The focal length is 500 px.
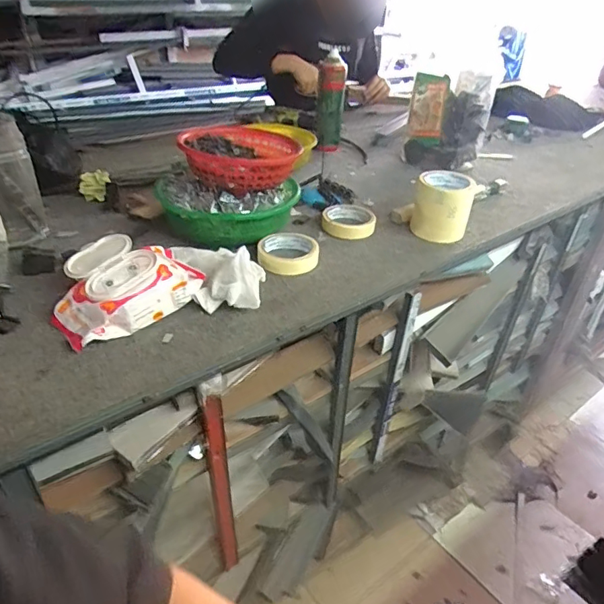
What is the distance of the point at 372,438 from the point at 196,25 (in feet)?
5.67

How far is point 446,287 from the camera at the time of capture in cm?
100.1

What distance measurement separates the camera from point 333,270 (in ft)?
2.55

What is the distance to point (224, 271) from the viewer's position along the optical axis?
66.1 centimetres

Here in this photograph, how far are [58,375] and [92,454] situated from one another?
0.13m

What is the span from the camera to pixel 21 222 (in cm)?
75.0

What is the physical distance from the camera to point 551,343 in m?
1.62

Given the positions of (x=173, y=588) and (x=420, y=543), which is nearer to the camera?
(x=173, y=588)

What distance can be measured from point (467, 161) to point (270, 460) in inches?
32.12

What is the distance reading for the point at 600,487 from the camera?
1.68 metres

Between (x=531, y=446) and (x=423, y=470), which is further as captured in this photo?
(x=531, y=446)

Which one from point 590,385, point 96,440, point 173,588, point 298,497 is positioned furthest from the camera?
point 590,385

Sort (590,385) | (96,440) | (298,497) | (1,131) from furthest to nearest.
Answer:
(590,385) → (298,497) → (1,131) → (96,440)

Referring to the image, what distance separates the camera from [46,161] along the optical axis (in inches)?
32.41

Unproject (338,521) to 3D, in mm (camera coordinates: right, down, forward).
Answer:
(97, 583, 1336)

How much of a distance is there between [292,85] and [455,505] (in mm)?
1444

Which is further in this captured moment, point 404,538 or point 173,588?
point 404,538

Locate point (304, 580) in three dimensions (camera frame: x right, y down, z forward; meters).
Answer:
(0.006, 0.675, 1.217)

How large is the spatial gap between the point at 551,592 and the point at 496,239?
42.63 inches

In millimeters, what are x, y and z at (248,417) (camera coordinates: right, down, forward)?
(-86, 185, 806)

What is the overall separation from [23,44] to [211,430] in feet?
4.40

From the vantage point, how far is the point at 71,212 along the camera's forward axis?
82.6 centimetres

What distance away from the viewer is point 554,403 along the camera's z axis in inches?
77.79
